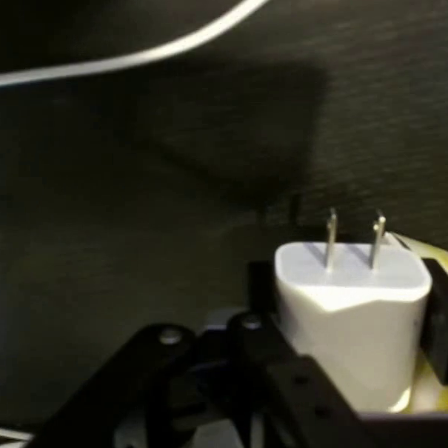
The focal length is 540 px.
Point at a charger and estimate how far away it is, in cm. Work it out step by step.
Location: (353, 287)
Endpoints: (304, 242), (413, 367)
Size in the image = sqrt((413 - 304)**2 + (367 - 242)**2) = 166 px
Actual size ~ 4.9 cm
Distance from the camera = focal length * actual size / size in the image = 540 * 4.9 / 166 = 15.9 cm
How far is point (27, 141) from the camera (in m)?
0.182
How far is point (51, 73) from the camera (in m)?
0.172
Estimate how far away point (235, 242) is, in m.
0.212
